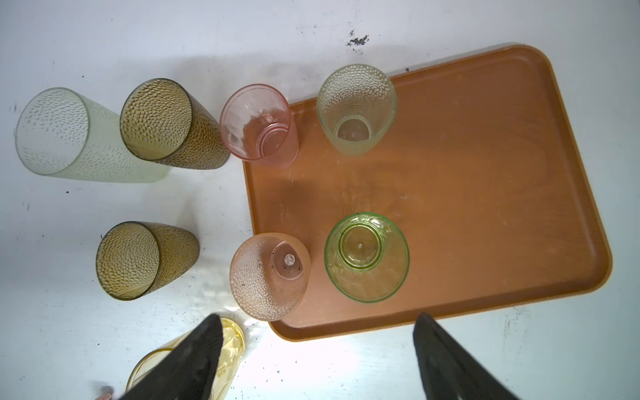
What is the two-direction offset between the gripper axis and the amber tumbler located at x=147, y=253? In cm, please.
Move 21.1 cm left and 9.8 cm down.
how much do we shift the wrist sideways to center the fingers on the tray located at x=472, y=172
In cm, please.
That's 18.4 cm right.
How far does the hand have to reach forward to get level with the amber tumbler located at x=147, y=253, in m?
Looks like 0.161 m.
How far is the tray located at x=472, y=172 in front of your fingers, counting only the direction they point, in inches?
About 7.3 in, forward only.
